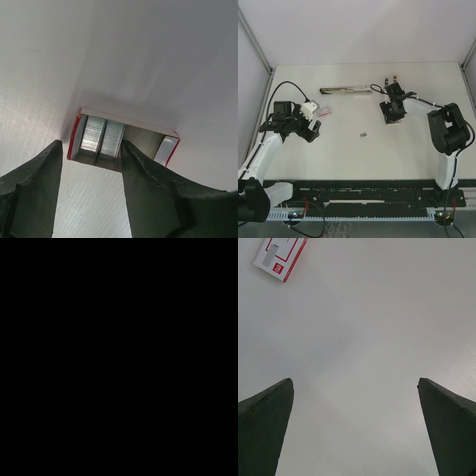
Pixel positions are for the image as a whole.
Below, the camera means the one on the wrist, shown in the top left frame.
How far do I shift left or right to line up with the open red-and-white tray seen at <171, 146>? Roughly is fine. Answer: 56 mm right
